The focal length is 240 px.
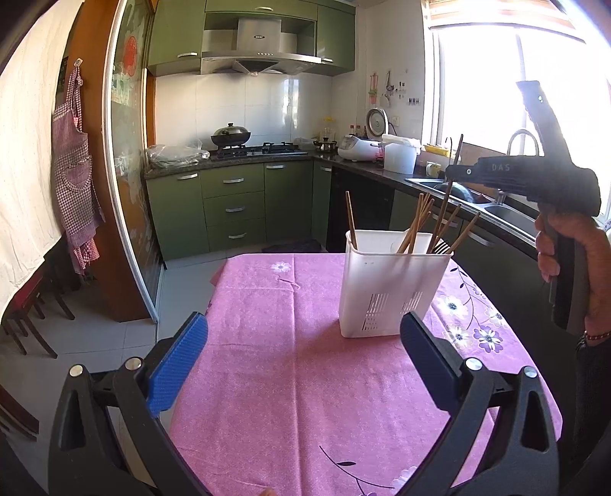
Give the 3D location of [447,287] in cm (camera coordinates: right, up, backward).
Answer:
(32.5, -8.5, -45.4)

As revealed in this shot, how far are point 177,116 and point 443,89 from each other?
216.7cm

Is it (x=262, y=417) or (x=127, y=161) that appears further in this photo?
(x=127, y=161)

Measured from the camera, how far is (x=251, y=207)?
5.772 feet

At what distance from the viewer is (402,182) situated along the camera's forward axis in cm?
101.8

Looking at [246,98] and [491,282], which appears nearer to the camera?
[491,282]

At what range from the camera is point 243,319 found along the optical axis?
1.229 ft

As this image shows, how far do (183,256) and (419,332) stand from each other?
6.262 feet

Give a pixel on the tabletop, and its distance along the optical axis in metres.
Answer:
[286, 362], 0.305 metres

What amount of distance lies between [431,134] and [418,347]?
5.947 feet

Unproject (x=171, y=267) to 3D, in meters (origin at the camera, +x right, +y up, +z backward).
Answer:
(-1.082, -0.142, -1.712)

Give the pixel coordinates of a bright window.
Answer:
(515, 95)

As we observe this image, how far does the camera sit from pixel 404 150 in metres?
1.178

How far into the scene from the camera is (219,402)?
23.8cm

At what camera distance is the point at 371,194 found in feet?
4.060

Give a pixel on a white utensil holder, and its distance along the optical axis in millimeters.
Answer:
(389,282), 285 millimeters

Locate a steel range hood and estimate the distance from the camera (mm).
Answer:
(259, 50), 1307 mm

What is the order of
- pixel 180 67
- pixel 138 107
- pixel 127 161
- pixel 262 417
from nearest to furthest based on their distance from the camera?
pixel 262 417, pixel 127 161, pixel 138 107, pixel 180 67

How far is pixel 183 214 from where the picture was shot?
1.553 metres

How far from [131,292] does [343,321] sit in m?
1.278

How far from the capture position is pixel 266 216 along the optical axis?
6.065 ft
